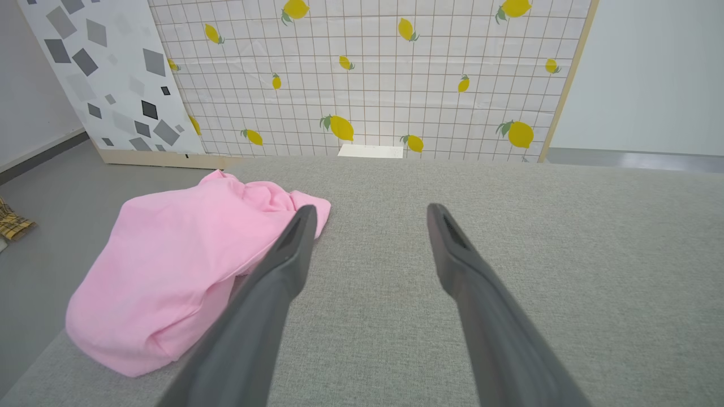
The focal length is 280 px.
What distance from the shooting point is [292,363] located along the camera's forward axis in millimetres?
202

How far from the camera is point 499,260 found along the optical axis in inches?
10.40

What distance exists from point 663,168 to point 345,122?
4.077 feet

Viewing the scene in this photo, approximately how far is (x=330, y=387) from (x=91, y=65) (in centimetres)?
134.6

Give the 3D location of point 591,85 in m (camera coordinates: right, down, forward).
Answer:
(0.783, -0.365, 0.909)

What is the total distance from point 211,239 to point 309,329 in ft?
0.347

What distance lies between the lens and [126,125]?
3.543 ft

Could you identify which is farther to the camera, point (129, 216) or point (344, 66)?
point (344, 66)

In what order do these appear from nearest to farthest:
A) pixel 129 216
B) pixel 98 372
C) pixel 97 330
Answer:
pixel 97 330
pixel 98 372
pixel 129 216

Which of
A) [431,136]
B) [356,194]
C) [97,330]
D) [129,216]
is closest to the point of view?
[97,330]

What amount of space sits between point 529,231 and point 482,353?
0.276 metres

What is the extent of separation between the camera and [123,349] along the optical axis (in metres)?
0.172

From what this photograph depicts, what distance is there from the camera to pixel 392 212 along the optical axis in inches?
13.01

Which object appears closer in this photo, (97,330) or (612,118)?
(97,330)

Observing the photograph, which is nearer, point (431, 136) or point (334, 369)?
point (334, 369)

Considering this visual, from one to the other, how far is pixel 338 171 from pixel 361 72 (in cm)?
53.5

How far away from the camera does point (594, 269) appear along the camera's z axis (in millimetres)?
249

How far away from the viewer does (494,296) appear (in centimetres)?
6.8

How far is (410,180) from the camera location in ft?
1.293

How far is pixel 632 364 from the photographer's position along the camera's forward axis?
0.606 ft

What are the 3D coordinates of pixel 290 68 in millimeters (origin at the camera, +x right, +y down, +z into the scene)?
(-221, -392, 861)

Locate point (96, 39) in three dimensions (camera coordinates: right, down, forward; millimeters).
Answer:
(-890, -518, 879)

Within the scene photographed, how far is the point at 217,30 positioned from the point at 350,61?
1.371ft
